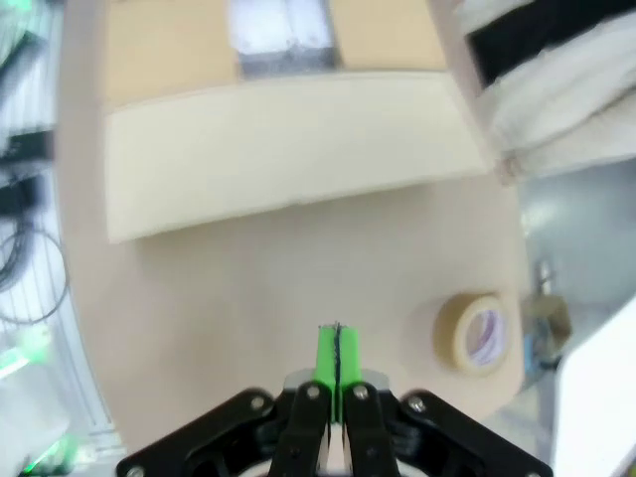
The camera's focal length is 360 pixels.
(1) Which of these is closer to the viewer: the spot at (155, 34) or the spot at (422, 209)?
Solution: spot at (155, 34)
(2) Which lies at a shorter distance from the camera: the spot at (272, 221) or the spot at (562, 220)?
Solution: spot at (272, 221)
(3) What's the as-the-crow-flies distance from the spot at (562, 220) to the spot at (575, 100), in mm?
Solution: 1637
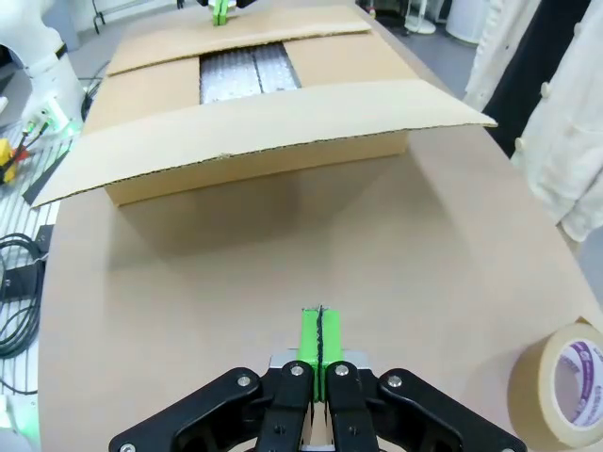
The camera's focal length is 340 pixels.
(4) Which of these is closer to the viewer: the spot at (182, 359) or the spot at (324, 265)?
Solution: spot at (182, 359)
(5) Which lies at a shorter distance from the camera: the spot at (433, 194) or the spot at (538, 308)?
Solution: spot at (538, 308)
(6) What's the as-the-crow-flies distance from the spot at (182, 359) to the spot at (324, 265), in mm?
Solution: 152
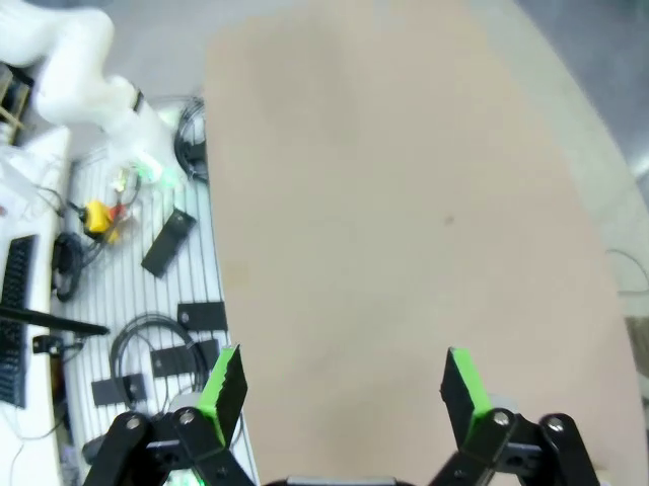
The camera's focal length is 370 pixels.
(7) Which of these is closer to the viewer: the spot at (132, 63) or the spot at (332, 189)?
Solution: spot at (332, 189)
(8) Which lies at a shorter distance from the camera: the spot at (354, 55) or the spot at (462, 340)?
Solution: spot at (462, 340)
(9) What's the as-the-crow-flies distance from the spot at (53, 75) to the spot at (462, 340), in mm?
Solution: 745
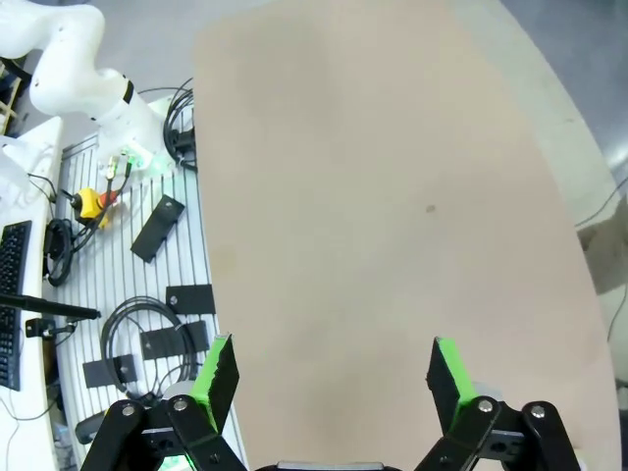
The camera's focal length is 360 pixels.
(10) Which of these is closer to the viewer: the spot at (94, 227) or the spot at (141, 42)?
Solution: spot at (94, 227)
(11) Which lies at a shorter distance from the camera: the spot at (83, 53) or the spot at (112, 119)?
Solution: spot at (83, 53)
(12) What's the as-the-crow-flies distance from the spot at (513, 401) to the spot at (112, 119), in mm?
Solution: 883
